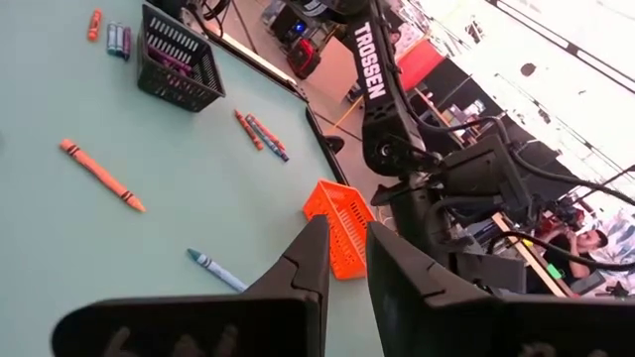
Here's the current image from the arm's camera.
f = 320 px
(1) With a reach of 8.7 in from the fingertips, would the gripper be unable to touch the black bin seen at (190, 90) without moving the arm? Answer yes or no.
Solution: Yes
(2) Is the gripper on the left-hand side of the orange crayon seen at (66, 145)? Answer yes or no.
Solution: No
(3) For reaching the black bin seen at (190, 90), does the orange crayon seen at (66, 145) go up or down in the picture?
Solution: up
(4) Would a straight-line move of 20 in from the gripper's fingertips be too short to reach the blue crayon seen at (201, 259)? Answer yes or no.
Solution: No
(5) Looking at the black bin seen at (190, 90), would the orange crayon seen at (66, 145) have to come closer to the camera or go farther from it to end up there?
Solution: farther
